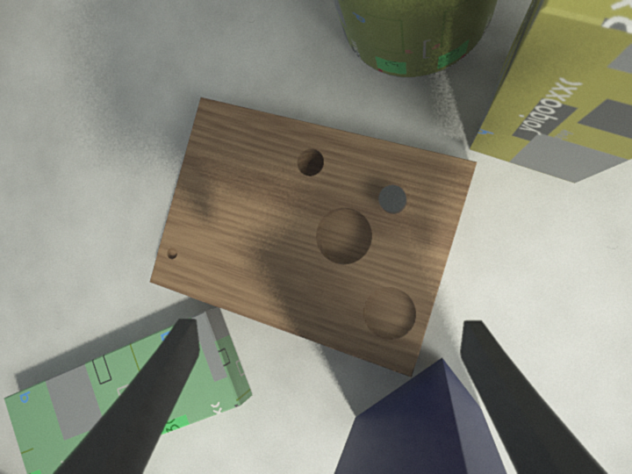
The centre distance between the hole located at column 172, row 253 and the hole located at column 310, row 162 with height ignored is 8.5cm.
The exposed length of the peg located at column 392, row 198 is 1.0cm.
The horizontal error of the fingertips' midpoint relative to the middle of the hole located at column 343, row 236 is 3.4cm.
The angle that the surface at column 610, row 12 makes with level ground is 0°.
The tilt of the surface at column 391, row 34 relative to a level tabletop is 90°.
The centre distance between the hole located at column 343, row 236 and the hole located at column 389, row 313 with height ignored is 4.1cm.
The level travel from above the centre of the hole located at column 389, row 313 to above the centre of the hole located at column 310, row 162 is 7.9cm.
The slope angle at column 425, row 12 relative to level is 90°.
